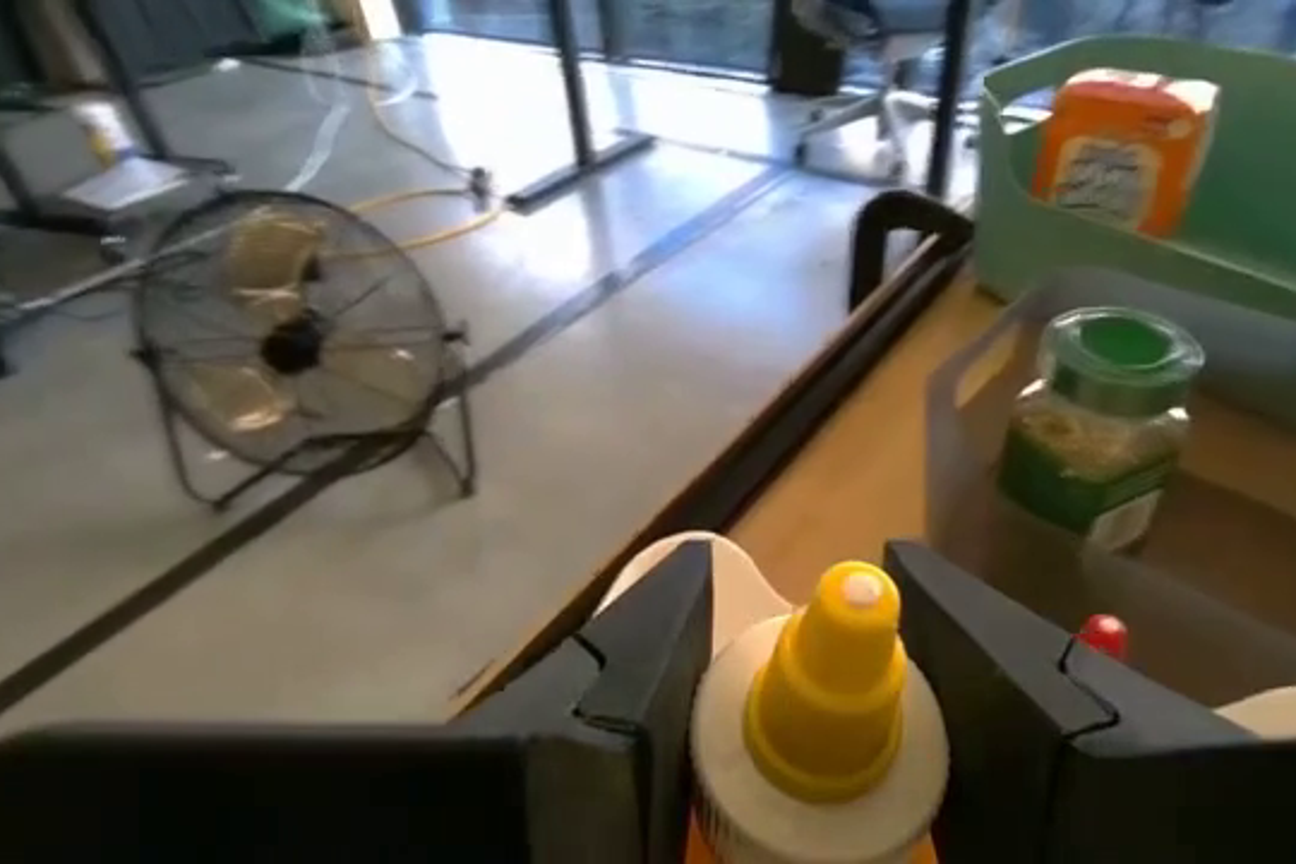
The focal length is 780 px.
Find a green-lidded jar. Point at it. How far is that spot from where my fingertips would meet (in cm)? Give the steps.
Where the fingertips would meet: pixel (794, 575), depth ≈ 11.0 cm
Green-lidded jar: pixel (1095, 433), depth ≈ 24.6 cm
Ahead = object depth - fingertip depth = 24.6 - 11.0 = 13.6 cm
Right of the fingertips ≈ 10.9 cm
Down from the fingertips ≈ -2.1 cm
Straight-line distance = sqrt(ahead^2 + right^2 + down^2) = sqrt(13.6^2 + 10.9^2 + (-2.1)^2) = 17.6 cm
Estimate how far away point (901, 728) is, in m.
0.08
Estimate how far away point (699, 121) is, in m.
3.35
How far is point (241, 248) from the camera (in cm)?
136.5
